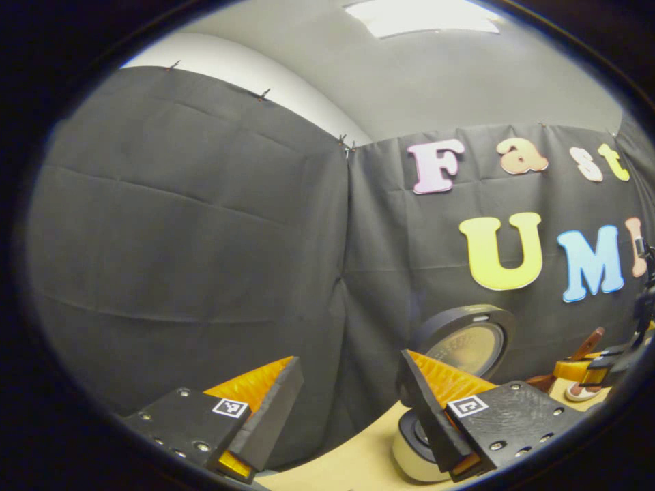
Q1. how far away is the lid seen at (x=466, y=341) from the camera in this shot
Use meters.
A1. 0.325 meters.

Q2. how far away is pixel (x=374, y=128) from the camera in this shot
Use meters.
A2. 3.033 meters.

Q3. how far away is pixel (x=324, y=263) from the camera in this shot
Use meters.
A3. 0.993 meters.

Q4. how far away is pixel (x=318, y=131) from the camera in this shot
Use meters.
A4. 1.176 meters.

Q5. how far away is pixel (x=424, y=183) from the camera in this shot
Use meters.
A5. 0.977 meters.

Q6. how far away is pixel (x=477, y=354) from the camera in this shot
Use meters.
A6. 0.325 meters.

